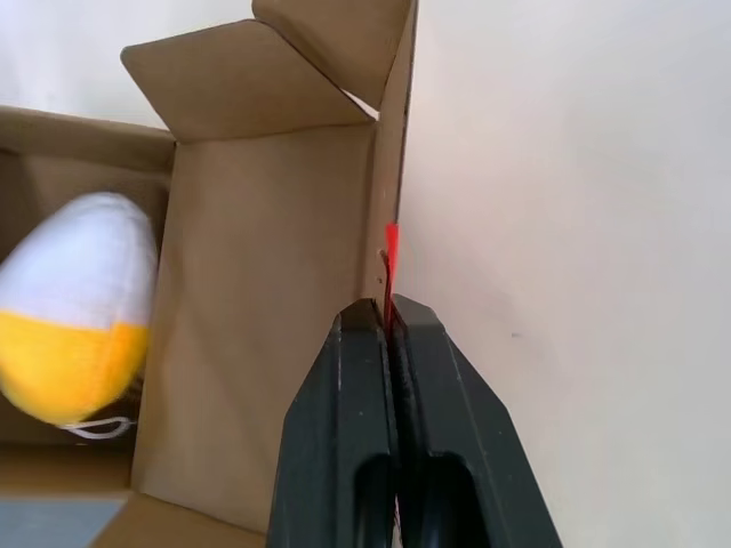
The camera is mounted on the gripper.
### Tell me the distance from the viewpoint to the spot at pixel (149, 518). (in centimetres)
~15.3 centimetres

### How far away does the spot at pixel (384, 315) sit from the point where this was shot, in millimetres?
~83 millimetres

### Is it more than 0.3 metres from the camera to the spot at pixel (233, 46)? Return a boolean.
false

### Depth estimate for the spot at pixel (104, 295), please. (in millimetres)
~155 millimetres

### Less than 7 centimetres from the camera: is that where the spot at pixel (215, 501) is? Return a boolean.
false

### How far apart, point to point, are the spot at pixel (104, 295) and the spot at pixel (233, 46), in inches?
~3.7 inches

